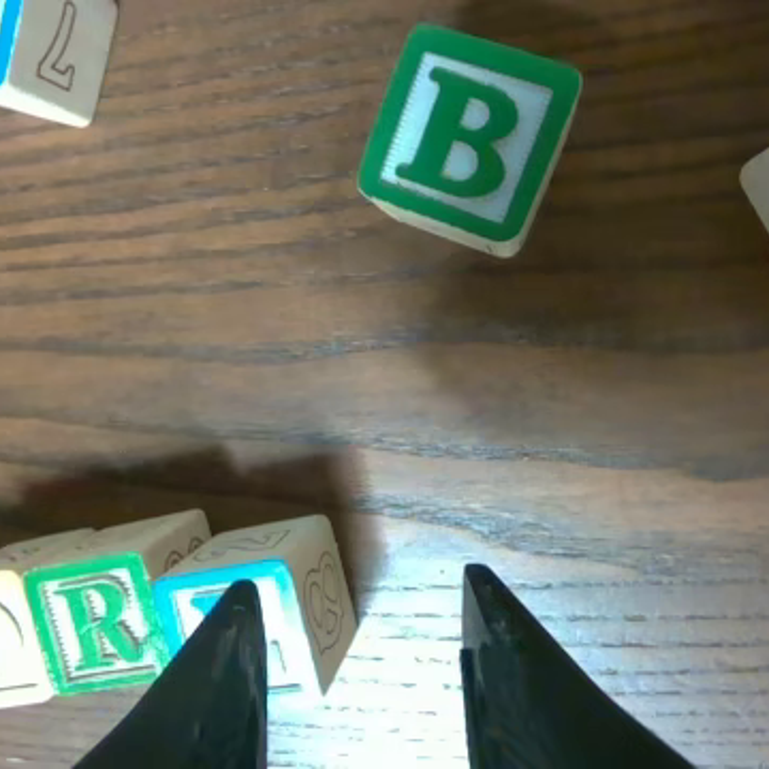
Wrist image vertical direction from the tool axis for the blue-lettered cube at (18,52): Up.
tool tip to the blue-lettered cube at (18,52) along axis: 8 centimeters.
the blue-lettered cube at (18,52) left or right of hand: Left.
